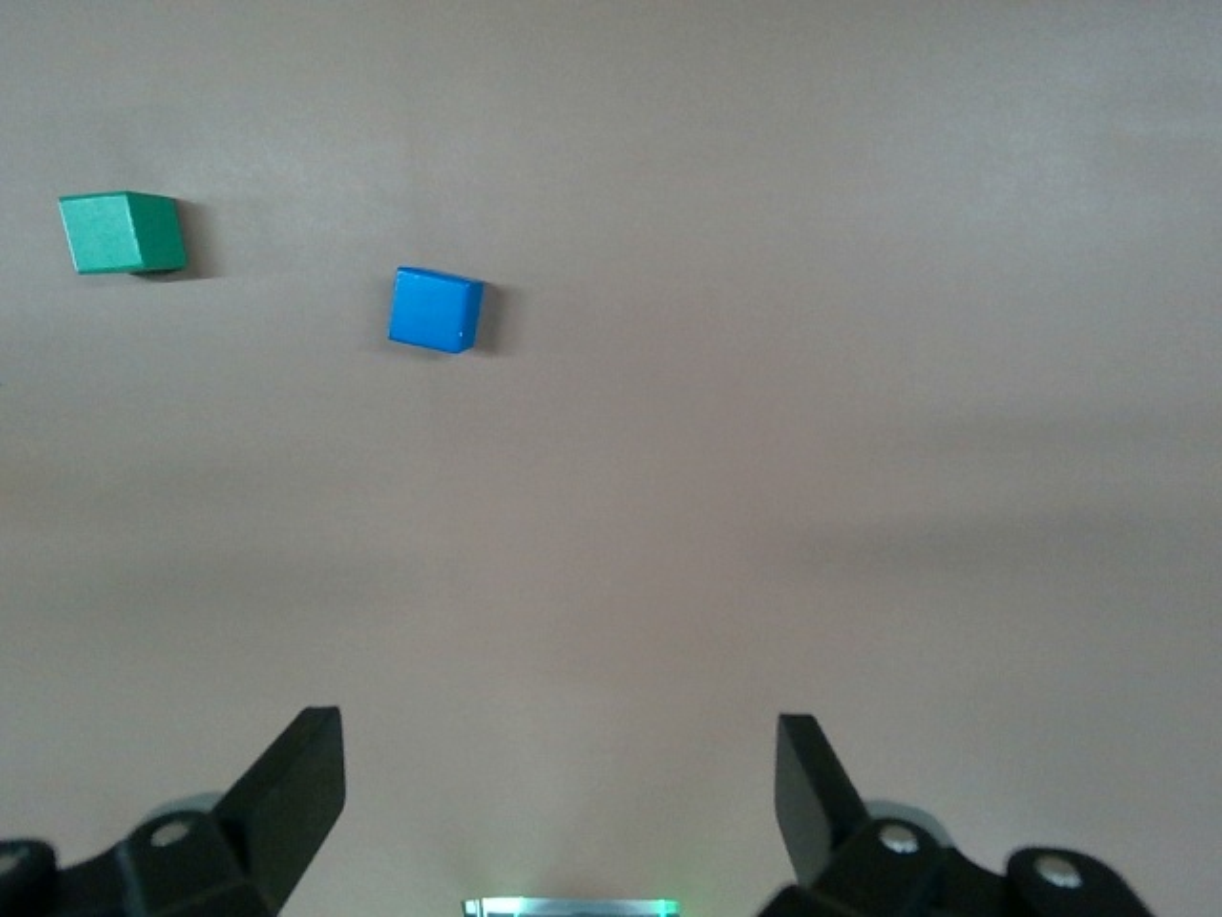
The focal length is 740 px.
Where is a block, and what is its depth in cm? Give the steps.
Position in the image: (121, 230)
Opposite edges: (120, 191), (125, 271)
Apparent size = √((125 - 120)² + (271 - 191)²) = 80 px
Physical size ≈ 5.1 cm
Distance from the camera = focal length · physical size / apparent size = 740 · 5.1 / 80 = 47.2 cm
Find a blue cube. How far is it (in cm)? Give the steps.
Position in the image: (434, 306)
Opposite edges: (392, 302), (478, 319)
Apparent size = √((478 - 392)² + (319 - 302)²) = 88 px
Physical size ≈ 5.8 cm
Distance from the camera = focal length · physical size / apparent size = 740 · 5.8 / 88 = 48.8 cm
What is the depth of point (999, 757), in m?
0.609
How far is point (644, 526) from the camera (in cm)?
57.3
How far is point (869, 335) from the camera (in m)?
0.528
